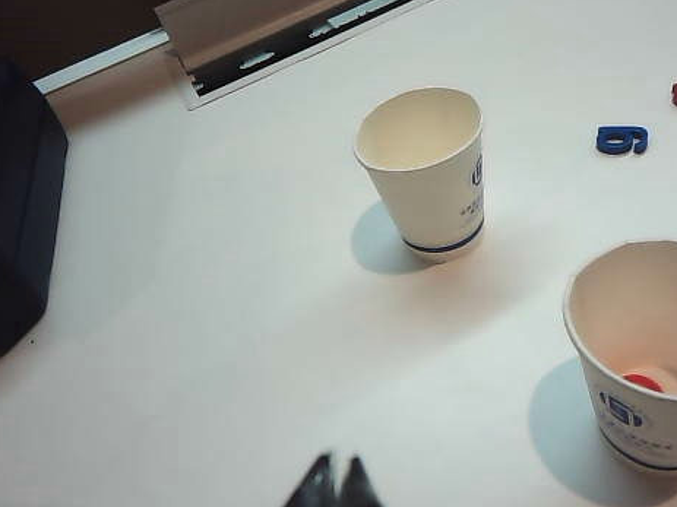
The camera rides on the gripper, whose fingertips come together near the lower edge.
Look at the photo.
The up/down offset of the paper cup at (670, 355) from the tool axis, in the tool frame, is 12 centimetres down.
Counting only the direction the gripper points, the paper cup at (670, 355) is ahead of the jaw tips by 17 centimetres.
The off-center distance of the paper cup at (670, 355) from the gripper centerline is 13 centimetres right.
